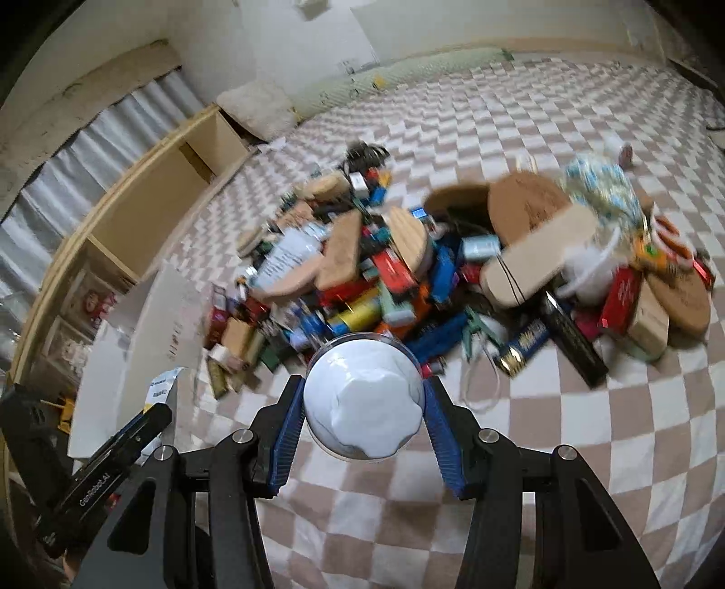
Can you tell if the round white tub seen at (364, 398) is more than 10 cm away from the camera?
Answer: no
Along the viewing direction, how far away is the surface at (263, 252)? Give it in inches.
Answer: 16.4 in
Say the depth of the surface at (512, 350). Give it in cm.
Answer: 18.8 cm
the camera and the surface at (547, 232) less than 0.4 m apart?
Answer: yes
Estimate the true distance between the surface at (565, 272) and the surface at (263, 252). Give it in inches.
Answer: 15.8 in
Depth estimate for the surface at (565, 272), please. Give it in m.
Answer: 0.169 m
